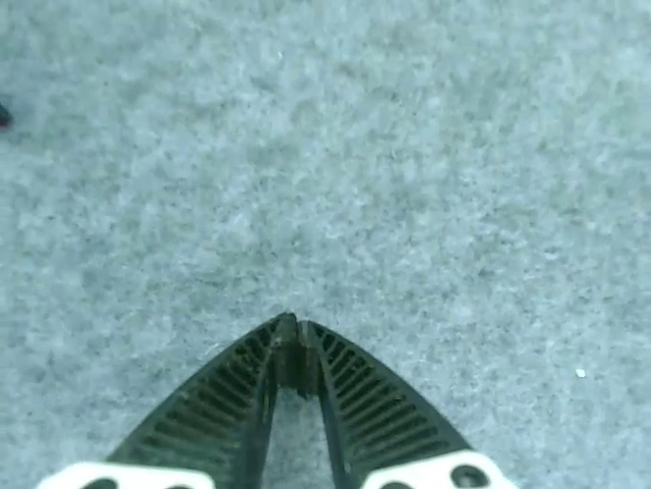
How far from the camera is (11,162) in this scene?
0.399 ft

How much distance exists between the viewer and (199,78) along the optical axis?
12.4 cm

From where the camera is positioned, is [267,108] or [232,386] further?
[267,108]

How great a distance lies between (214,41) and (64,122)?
0.045m

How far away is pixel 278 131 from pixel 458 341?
0.075 meters

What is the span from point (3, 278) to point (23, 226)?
1.5cm

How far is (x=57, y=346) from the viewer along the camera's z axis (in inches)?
4.78

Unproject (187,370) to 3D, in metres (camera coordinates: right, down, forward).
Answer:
(-0.040, 0.033, 0.123)

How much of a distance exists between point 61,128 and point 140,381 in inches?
2.76

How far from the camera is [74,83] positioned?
0.401 ft

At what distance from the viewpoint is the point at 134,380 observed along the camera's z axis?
122mm

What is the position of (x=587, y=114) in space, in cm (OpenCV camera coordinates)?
(6.9, -3.6, 12.7)

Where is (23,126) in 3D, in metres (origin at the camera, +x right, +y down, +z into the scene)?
(-0.083, -0.031, 0.122)

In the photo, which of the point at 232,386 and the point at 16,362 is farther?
the point at 16,362

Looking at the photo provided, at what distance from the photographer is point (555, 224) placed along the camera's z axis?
0.126 m

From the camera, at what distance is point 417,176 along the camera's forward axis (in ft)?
0.412

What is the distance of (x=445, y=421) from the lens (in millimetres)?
89

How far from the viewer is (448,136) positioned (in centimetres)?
12.6

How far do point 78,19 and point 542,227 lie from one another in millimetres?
137

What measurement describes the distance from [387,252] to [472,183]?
0.099 feet
